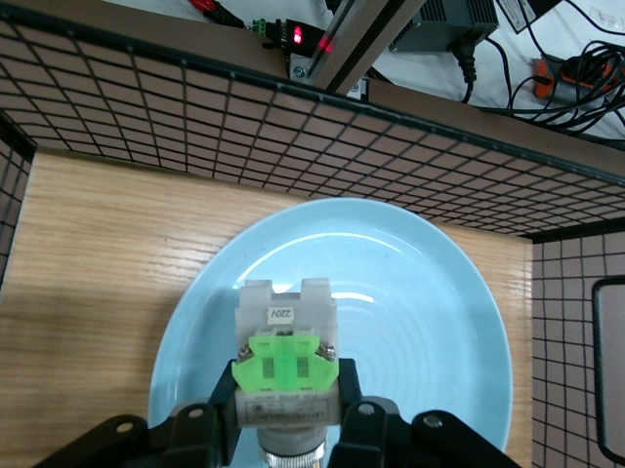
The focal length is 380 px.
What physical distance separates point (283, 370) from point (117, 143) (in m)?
0.15

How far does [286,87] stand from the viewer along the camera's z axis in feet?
0.45

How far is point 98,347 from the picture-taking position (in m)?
0.21

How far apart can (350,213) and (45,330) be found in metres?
0.18

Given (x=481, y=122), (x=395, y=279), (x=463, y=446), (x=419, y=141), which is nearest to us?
(x=463, y=446)

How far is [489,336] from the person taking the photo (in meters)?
0.24

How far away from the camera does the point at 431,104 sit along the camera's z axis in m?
0.50

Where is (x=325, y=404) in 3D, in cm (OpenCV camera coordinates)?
(0.4, 6.1, 13.8)

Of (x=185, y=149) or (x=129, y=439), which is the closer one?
(x=129, y=439)

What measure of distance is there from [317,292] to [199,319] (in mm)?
82

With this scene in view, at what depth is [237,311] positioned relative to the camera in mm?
148

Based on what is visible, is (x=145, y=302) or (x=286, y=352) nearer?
(x=286, y=352)

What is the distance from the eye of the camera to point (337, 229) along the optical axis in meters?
0.24

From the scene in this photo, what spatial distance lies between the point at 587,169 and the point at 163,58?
20.0 centimetres

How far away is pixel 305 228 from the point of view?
229 millimetres

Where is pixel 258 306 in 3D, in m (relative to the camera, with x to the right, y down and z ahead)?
(-0.022, 0.027, 0.149)

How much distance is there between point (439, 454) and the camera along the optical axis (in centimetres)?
9.8

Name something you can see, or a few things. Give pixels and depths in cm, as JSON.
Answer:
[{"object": "plate", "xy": [430, 322], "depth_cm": 24.9}]
